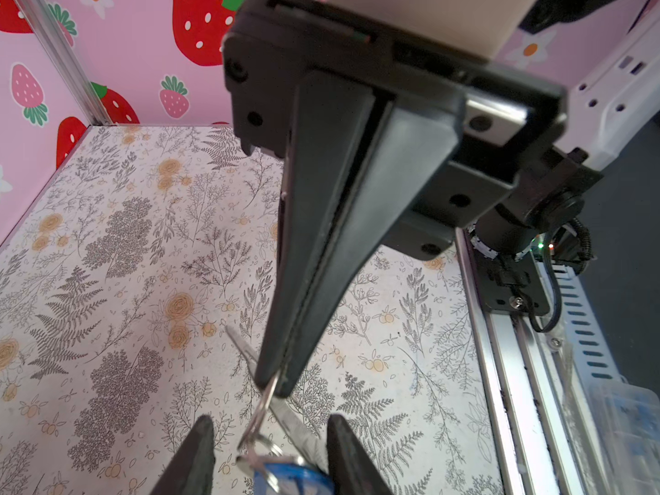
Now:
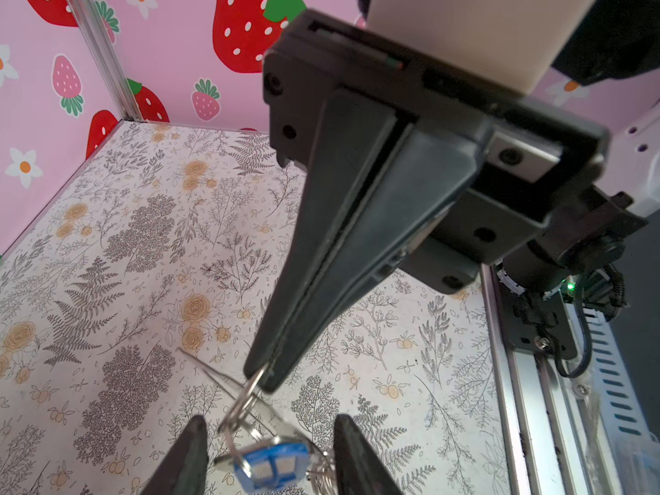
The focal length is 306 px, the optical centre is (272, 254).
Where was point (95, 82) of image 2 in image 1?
[58, 88]
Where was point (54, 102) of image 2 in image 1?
[16, 113]
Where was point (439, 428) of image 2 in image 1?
[424, 394]
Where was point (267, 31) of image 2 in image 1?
[228, 20]
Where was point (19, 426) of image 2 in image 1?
[10, 443]
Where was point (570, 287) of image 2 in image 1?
[540, 246]
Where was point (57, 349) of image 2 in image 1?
[43, 362]
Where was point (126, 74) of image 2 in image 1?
[89, 78]
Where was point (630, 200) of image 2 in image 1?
[585, 155]
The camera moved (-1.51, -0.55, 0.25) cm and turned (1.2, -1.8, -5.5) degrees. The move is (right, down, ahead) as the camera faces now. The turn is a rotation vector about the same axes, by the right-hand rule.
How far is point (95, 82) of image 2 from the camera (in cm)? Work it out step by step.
Match in image 1: (58, 88)
Lens distortion: small, but non-square pixels can throw off triangulation
Depth by eye ≈ 65.3 cm
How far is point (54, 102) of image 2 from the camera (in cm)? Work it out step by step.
Match in image 1: (16, 113)
Lens distortion: small, but non-square pixels can throw off triangulation
Depth by eye ≈ 57.4 cm
